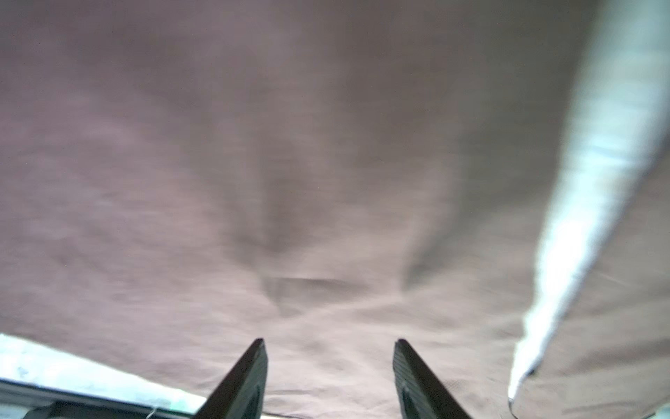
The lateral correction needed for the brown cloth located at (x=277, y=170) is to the left.
